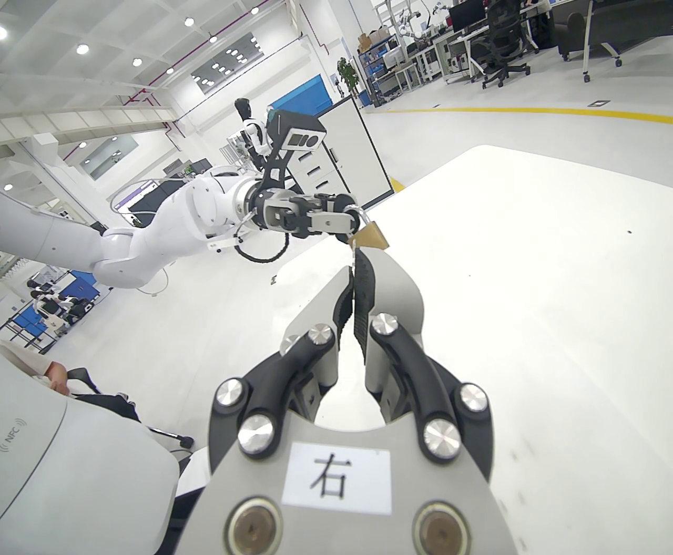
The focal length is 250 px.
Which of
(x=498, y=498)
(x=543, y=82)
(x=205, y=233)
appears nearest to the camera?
(x=498, y=498)

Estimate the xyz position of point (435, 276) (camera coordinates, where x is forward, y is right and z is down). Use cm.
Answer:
(36.2, 13.9, 2.0)

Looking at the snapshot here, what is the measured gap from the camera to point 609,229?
27.2cm

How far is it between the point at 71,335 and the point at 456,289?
261.13 inches

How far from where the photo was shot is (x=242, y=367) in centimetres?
170.9

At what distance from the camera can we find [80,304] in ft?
14.468

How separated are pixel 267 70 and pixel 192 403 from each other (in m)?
6.944

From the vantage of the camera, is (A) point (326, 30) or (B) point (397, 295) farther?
(A) point (326, 30)

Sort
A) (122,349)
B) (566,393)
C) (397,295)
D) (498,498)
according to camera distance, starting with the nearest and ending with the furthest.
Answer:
1. (397,295)
2. (498,498)
3. (566,393)
4. (122,349)

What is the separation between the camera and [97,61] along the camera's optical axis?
3.983 meters

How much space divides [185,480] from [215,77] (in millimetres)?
7606

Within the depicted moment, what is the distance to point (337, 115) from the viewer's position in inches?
84.20

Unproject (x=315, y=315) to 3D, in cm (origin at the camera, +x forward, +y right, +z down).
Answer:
(9.5, -0.8, 2.0)

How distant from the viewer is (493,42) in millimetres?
3367

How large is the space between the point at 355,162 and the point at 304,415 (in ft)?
8.304

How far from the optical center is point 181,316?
2.939 m

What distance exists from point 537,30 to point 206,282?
238.14 inches

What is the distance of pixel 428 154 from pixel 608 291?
3.004m

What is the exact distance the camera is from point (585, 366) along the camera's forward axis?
0.197m

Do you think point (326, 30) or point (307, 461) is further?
point (326, 30)

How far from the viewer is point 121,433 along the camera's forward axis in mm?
321

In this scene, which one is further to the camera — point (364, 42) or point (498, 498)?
point (364, 42)

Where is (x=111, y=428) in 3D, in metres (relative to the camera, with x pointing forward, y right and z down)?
(0.315, -0.313, 0.230)
